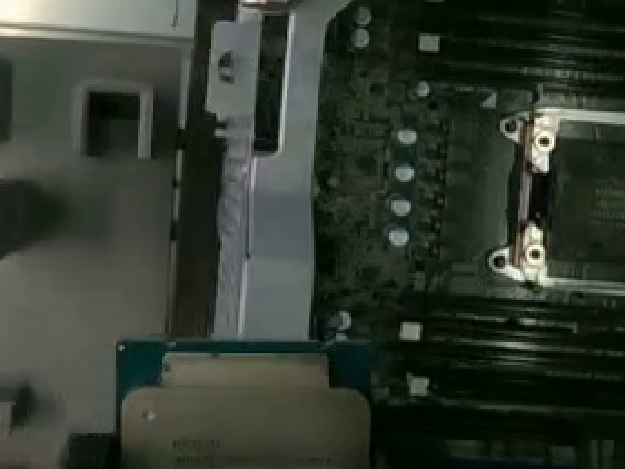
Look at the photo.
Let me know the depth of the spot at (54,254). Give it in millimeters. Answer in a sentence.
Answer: Seen from the camera, the spot at (54,254) lies at a depth of 367 millimeters.
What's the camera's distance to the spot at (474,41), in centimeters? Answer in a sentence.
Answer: The distance from the camera to the spot at (474,41) is 37.2 centimeters.
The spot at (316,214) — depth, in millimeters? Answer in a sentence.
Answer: The depth of the spot at (316,214) is 371 millimeters.
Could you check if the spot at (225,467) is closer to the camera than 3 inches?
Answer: no
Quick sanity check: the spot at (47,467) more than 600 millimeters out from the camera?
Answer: no
